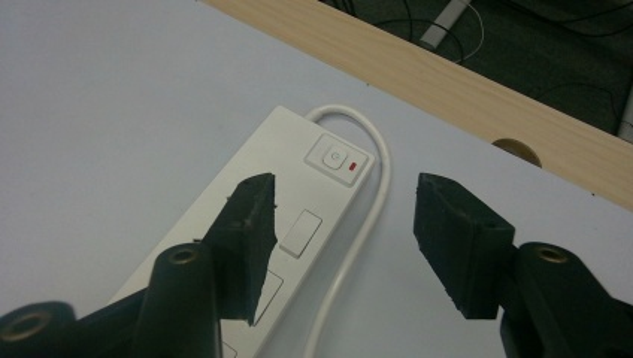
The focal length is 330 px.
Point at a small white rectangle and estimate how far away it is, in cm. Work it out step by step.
Position in the image: (296, 242)
Edges: (288, 252), (313, 215)
Apparent size = sqrt((313 - 288)^2 + (252 - 215)^2) = 45 px
Actual size: about 2.8 cm
Depth = focal length * actual size / apparent size = 330 * 2.8 / 45 = 20.5 cm
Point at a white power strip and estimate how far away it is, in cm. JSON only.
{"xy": [320, 166], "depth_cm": 22.1}
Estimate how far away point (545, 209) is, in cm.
24.5
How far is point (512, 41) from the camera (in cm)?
130.2
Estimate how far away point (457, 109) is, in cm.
31.2
